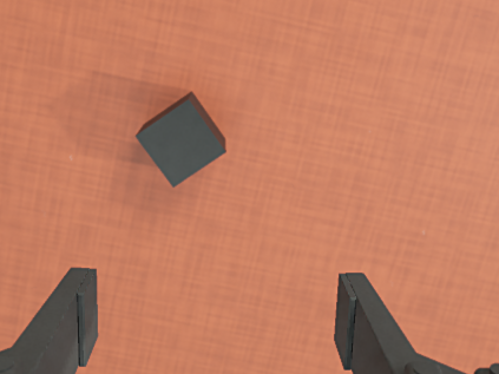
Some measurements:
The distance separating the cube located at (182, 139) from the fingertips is 10.4 centimeters.
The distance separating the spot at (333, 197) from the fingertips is 14.2 centimeters.
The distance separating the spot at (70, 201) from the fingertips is 15.0 centimeters.
